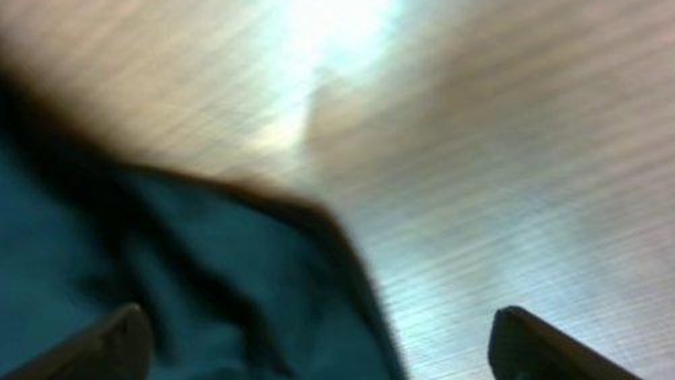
Must the jaws be moved left so they line up with the dark fabric near (46, 235)?
yep

Along the gripper's forward direction, how far do the fingertips have left to the dark fabric near (46, 235)? Measure in cm.
The dark fabric near (46, 235) lies ahead of the gripper tips, along the gripper axis, by 9.8 centimetres.

